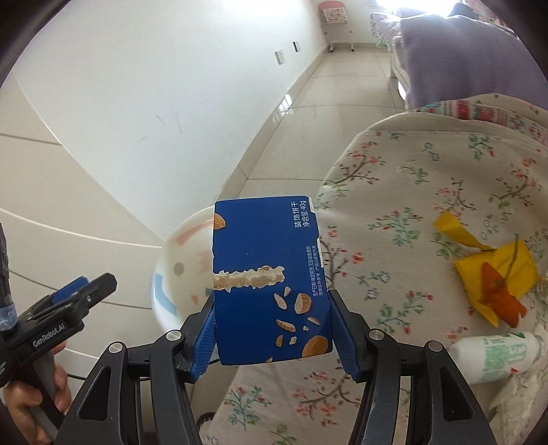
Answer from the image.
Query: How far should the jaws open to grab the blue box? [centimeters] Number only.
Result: 5.7
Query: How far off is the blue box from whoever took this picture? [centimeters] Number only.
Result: 10.9
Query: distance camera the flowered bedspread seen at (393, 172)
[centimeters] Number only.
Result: 19.5
